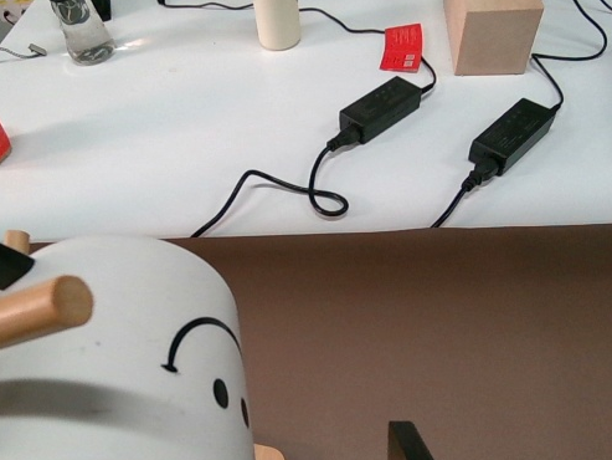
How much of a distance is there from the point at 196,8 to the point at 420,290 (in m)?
0.690

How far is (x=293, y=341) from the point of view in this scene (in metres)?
0.438

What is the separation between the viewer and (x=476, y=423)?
0.383 metres

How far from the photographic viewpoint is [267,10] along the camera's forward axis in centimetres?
72.9

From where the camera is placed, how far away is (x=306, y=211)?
0.550 meters

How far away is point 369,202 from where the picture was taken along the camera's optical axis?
1.816 ft

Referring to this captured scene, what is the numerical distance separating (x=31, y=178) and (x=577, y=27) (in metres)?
0.813

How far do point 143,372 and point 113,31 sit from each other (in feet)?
2.885

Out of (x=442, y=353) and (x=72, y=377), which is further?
(x=442, y=353)

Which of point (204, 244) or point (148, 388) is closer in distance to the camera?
point (148, 388)

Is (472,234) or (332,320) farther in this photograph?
(472,234)

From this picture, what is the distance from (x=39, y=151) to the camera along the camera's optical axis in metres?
0.650

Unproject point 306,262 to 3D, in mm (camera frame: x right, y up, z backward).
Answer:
(0, -34, -494)

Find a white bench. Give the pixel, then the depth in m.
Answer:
(188, 112), 0.682 m

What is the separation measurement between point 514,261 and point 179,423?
433 millimetres

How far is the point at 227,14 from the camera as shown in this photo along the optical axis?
85.6 centimetres

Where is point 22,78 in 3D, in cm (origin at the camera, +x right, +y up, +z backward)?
(-46.4, 24.8, -77.1)

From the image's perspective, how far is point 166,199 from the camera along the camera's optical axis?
1.886 feet
